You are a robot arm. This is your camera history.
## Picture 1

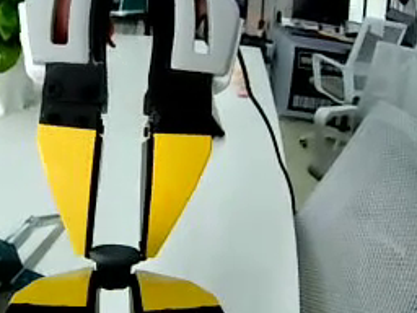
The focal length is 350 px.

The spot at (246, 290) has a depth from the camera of 294 millimeters.
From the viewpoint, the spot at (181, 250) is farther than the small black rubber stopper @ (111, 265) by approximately 213 millimeters.
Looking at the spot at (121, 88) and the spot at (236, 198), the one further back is the spot at (121, 88).
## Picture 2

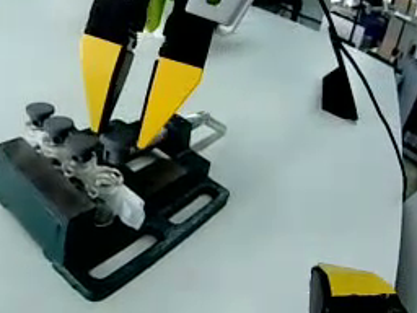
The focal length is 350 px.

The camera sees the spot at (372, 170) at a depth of 450 millimeters.
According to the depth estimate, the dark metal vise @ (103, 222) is 193 millimeters from the camera.
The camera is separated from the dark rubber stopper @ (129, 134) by 172 millimeters.
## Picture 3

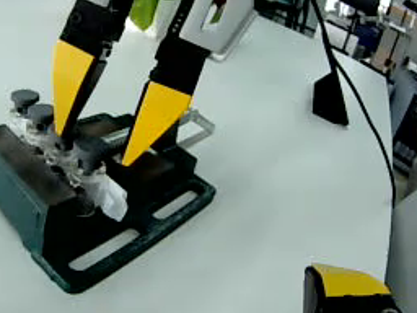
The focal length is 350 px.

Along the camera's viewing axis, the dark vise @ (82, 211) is 181 millimeters out.
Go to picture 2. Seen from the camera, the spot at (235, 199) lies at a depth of 301 millimeters.
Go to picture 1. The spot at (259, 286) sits 302 millimeters from the camera.
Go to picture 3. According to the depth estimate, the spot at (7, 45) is 418 millimeters from the camera.
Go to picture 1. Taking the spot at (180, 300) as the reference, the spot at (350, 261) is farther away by 188 millimeters.
